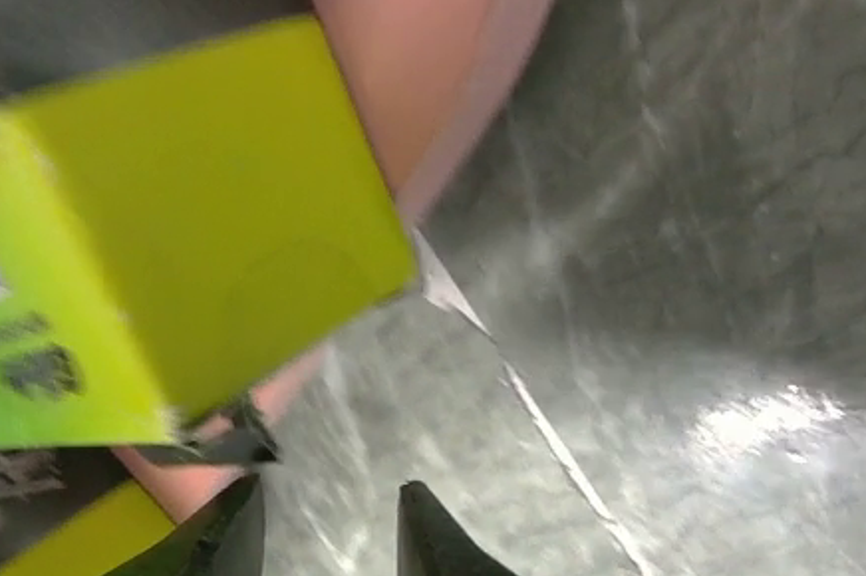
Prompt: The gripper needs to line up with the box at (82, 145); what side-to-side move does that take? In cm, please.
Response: 2.6 left

